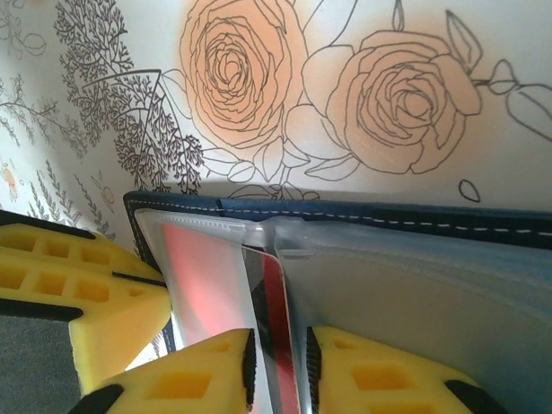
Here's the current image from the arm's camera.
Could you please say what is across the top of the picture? It is a white surface printed with orange roses and line-drawn leaves.
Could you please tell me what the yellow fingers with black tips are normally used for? Gripping objects
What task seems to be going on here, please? Handling a card in a clear sleeve
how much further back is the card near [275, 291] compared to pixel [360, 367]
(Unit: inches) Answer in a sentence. Relative to pixel [360, 367], the card near [275, 291] is further back by 1.0 inches.
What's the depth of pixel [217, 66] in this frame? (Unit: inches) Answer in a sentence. The distance between the camera and pixel [217, 66] comes out to 3.5 inches.
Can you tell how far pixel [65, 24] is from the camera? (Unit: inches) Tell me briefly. In camera coordinates, pixel [65, 24] has a depth of 4.9 inches.
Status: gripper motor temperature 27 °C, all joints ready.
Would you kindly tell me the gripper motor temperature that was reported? The reported gripper motor temperature is 27 °C.
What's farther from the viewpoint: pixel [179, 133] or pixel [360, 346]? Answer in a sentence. Checking pixel [179, 133] against pixel [360, 346], the farther from the camera turns out to be pixel [179, 133].
